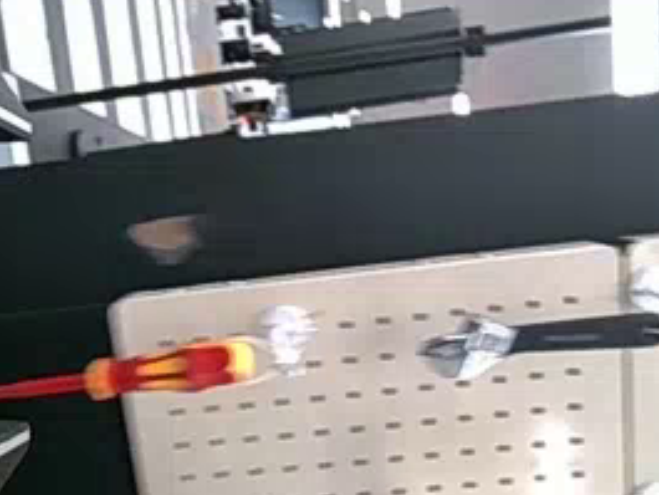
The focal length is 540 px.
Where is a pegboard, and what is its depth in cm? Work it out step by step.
Pixel: (431, 461)
Endpoints: (130, 434), (620, 410)
Size in the image = √((620 - 130)² + (434 - 410)²) = 491 px
Real size ≈ 41.5 cm
Distance from the camera = focal length · real size / size in the image = 540 · 41.5 / 491 = 45.6 cm
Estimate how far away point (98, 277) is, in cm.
52.5
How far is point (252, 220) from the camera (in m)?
0.507
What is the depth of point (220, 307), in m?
0.464
